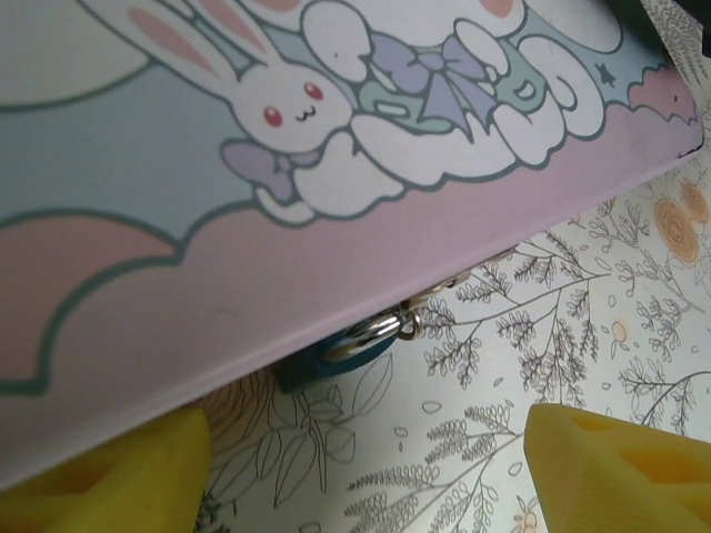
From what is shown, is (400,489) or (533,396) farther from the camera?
(533,396)

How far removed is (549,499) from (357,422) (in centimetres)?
5.1

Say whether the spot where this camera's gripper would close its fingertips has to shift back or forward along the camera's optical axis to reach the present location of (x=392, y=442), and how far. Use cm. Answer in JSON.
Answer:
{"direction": "forward", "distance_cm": 2.7}

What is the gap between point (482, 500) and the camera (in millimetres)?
129

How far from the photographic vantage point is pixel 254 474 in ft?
0.34

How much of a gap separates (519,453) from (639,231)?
0.14 m

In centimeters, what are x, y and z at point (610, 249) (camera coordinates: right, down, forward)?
(11.8, -0.8, 20.2)

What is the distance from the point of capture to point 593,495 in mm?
68

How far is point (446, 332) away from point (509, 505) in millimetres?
56

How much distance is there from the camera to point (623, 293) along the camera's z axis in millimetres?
196

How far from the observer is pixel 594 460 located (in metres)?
0.07

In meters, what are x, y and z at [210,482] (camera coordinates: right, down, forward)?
(-0.034, 0.049, 0.097)

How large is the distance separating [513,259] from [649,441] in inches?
4.03

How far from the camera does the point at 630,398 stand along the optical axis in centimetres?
17.6

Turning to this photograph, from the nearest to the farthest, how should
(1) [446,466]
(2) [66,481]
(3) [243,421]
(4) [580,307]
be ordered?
1. (2) [66,481]
2. (3) [243,421]
3. (1) [446,466]
4. (4) [580,307]

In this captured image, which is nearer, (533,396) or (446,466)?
(446,466)

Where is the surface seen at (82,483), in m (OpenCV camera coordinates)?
(-0.047, 0.036, 0.072)

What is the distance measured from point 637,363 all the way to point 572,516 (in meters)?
0.14

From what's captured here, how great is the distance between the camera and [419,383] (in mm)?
131

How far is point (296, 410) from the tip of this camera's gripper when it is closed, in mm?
25

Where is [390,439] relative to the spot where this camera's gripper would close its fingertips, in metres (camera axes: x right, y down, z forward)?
(0.007, 0.014, 0.027)

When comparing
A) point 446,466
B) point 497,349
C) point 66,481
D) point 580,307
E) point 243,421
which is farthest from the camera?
point 580,307

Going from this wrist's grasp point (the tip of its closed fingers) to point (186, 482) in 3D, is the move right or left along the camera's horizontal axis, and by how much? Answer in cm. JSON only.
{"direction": "left", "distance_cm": 3.5}

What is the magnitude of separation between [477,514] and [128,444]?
0.330ft

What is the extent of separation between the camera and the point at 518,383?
5.89 inches

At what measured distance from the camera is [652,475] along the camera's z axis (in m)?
0.07

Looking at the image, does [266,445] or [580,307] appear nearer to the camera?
[266,445]
